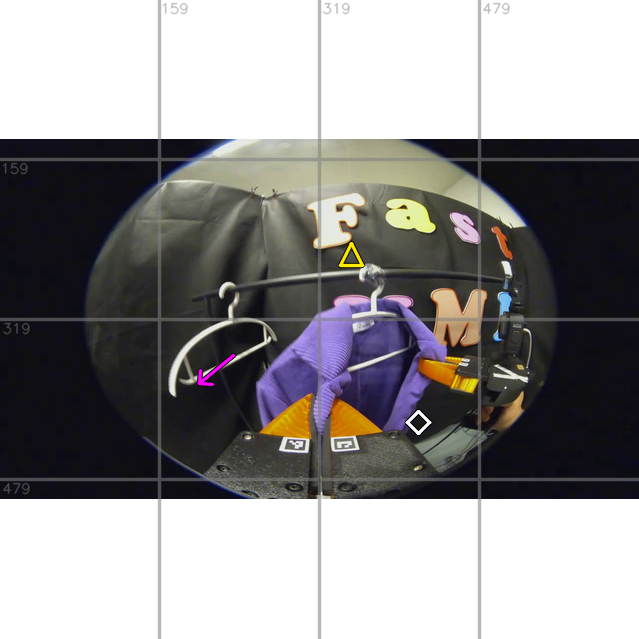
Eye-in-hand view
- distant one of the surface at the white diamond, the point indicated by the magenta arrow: the surface at the white diamond
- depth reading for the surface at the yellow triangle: 57.5 cm
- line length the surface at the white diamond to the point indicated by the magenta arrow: 103.8 cm
